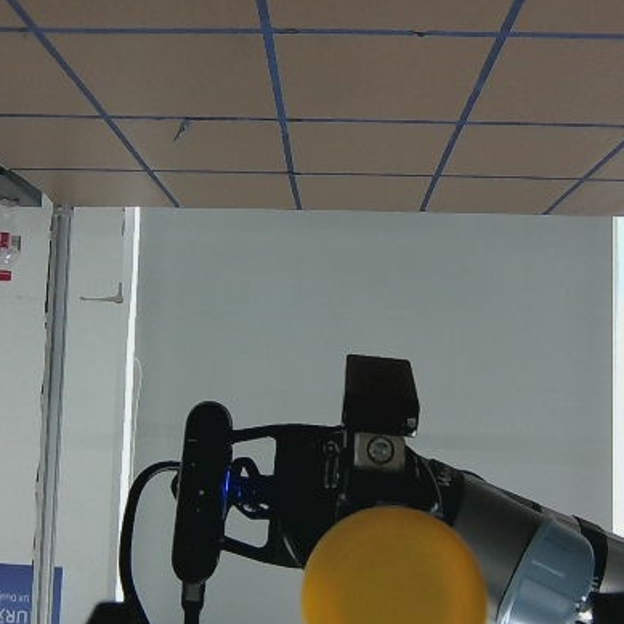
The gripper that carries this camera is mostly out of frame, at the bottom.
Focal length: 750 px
The fingertips will meet the yellow button after a gripper-frame move of 1 cm right, 0 cm up and 1 cm forward.
